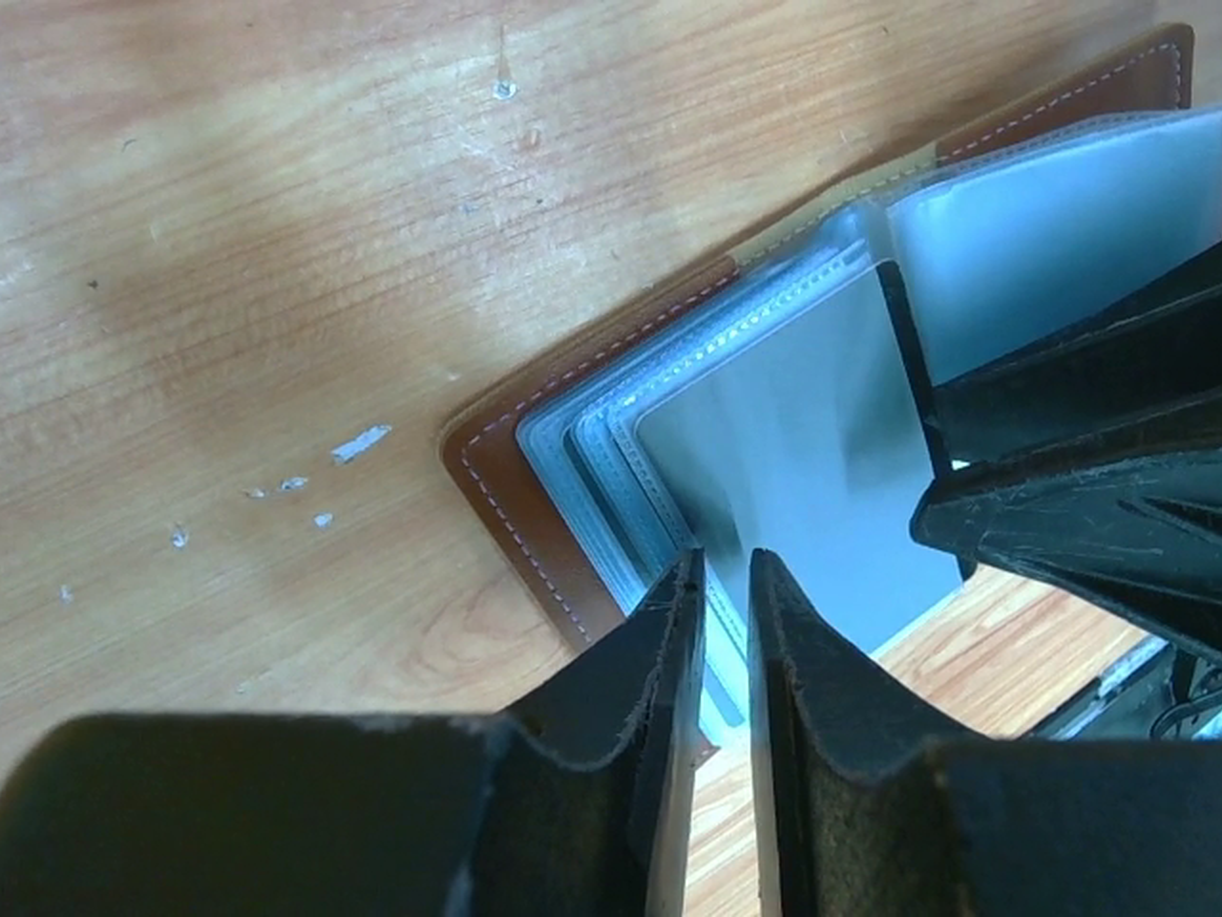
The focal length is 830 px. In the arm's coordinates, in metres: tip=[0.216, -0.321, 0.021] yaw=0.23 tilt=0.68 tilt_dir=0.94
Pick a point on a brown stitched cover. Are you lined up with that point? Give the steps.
Brown stitched cover: at (1135, 81)
Spot straight below the gripper: (679, 523)
Gap right in the image ~ 0.107 m
Gap up in the image ~ 0.079 m
Image right, in the arm's axes = (cos(yaw), sin(yaw)) = (cos(0.23), sin(0.23)) = (0.974, 0.228)
Image up, in the arm's axes = (-sin(yaw), cos(yaw)) = (-0.228, 0.974)
Move = gap right * image right + gap up * image up = 0.107 * (0.974, 0.228) + 0.079 * (-0.228, 0.974) = (0.086, 0.101) m
Target = tip + move = (0.216, -0.321) + (0.086, 0.101) = (0.302, -0.220) m
Length of the move = sqrt(0.086**2 + 0.101**2) = 0.133 m
Lined up (within 0.02 m)? 0.133 >= 0.02, so no
